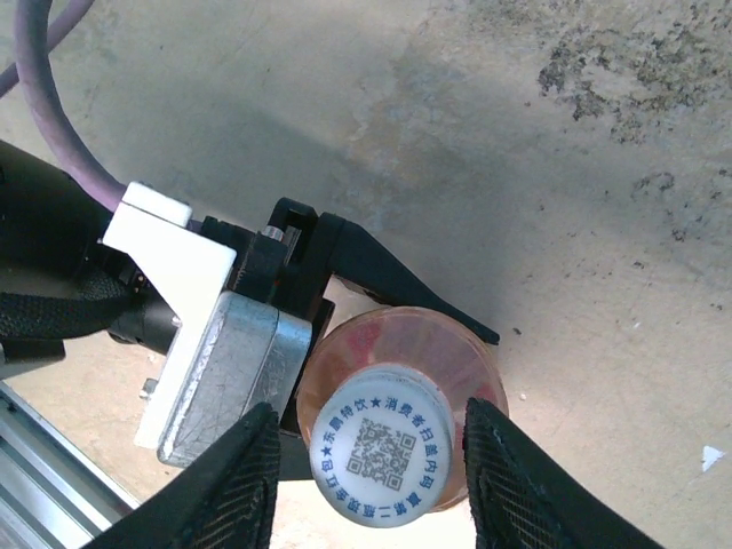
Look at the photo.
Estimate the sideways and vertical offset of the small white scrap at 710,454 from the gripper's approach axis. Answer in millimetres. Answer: Move the gripper 181 millimetres right and 123 millimetres down.
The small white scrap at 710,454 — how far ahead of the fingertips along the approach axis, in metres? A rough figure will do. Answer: Around 0.10 metres forward.
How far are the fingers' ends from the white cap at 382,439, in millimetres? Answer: Something like 4 millimetres.
